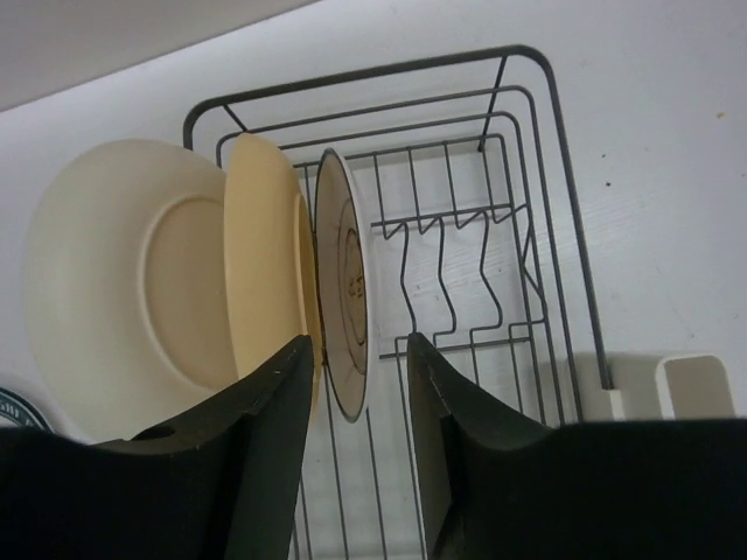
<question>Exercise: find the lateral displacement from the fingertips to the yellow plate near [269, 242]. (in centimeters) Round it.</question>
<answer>4 cm to the left</answer>
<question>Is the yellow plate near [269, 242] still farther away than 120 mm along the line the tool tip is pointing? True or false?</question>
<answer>false</answer>
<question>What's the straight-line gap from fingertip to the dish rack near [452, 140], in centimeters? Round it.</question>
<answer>30 cm</answer>
